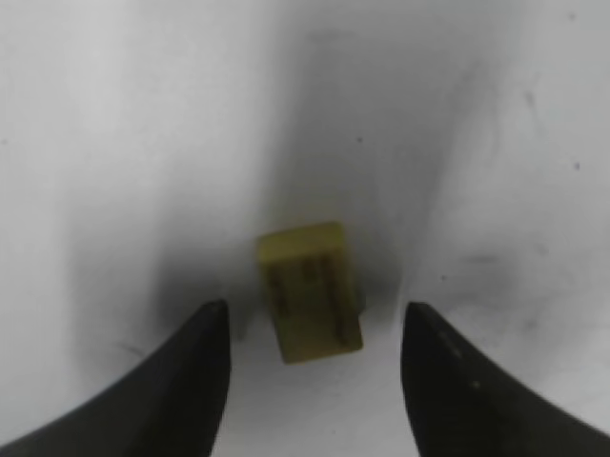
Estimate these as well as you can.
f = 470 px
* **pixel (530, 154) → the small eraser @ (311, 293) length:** 63 millimetres
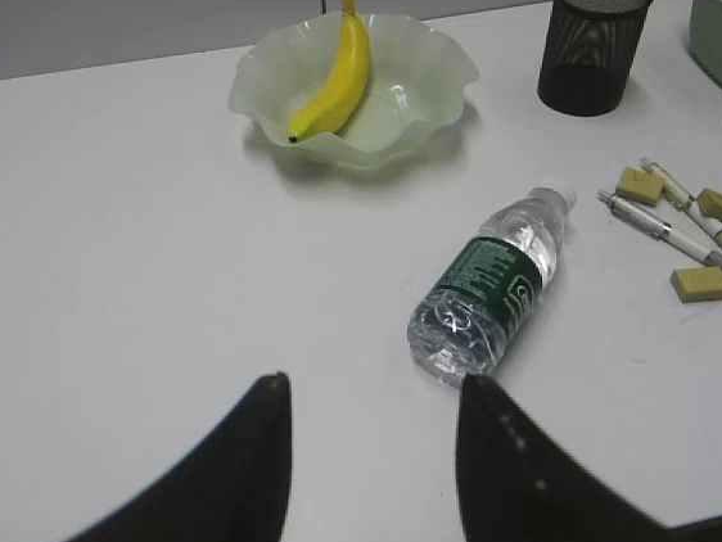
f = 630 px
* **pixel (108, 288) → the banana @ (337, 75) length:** 273 millimetres
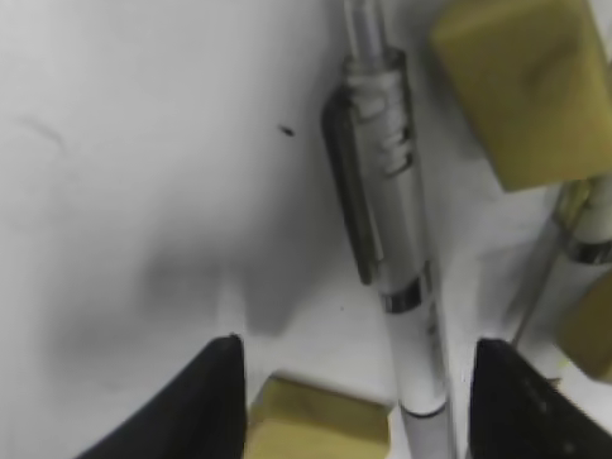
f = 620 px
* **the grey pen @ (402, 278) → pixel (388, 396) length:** 46 millimetres
